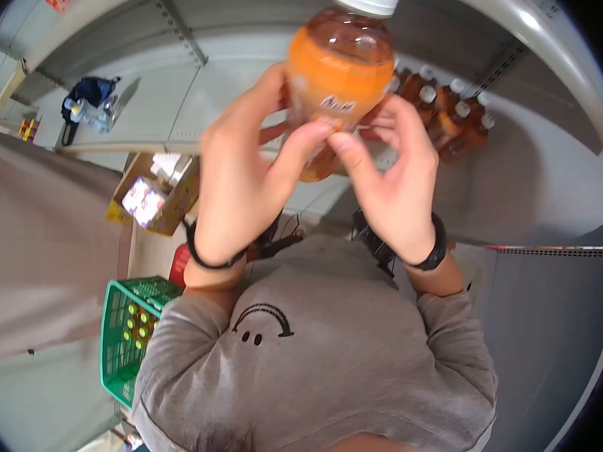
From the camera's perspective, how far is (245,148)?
4.69 inches

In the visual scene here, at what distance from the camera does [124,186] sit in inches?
27.08

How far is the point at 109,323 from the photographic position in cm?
58.7

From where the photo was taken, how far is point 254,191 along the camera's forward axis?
0.132 metres

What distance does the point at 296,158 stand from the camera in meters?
0.142

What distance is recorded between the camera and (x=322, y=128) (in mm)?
139

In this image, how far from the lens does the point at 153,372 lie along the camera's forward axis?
0.137 meters

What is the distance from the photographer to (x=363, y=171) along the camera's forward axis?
6.04 inches

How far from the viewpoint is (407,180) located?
0.459ft
